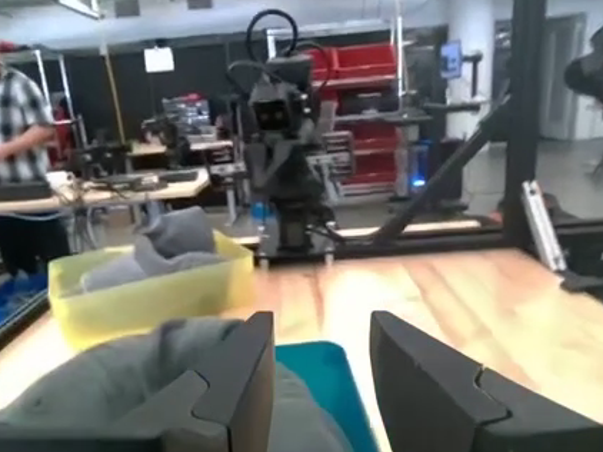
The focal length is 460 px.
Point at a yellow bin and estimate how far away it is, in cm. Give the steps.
Pixel: (102, 315)
Edge pixels: (52, 308), (252, 259)
Size in pixels = sqrt((252 - 52)^2 + (308 - 259)^2) = 206 px
Actual size: about 25.8 cm
Distance from the camera = focal length * actual size / size in pixels = 460 * 25.8 / 206 = 57.6 cm
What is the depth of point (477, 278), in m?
0.695
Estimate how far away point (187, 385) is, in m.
0.071
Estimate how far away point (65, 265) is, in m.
0.706
